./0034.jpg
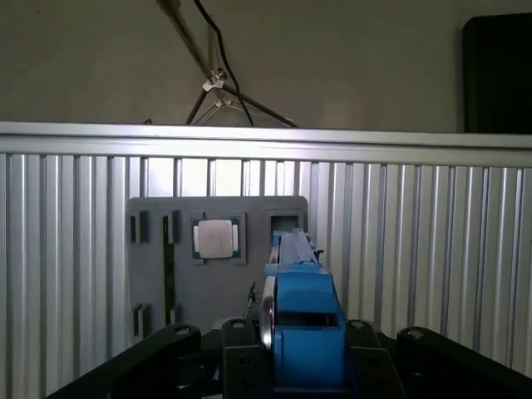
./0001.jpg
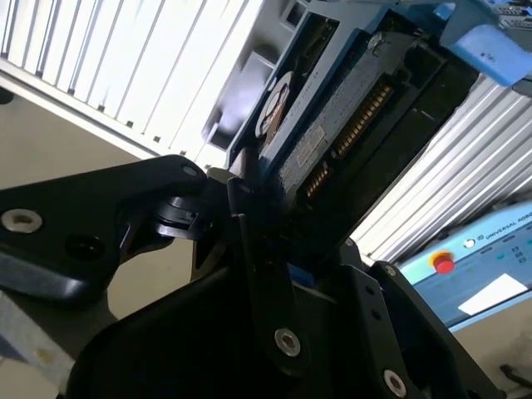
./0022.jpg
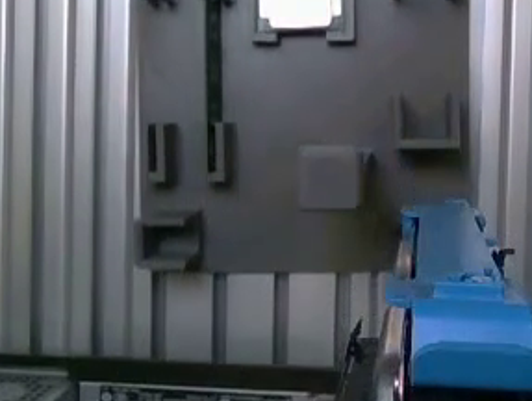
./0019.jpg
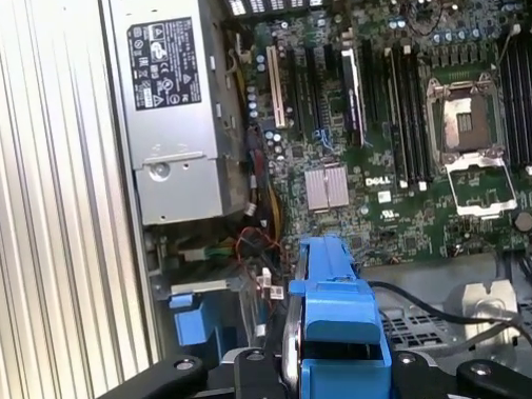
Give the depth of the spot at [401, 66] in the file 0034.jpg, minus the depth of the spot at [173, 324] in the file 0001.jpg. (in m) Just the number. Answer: 1.125
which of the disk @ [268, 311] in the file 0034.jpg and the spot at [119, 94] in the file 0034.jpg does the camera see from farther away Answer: spot at [119, 94] in the file 0034.jpg
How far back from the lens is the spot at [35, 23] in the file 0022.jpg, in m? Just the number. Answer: 0.487
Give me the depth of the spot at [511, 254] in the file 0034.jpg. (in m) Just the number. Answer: 0.380
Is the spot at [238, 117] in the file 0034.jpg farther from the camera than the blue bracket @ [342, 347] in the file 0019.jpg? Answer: Yes
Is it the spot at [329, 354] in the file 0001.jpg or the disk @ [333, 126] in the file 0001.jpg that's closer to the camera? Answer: spot at [329, 354] in the file 0001.jpg
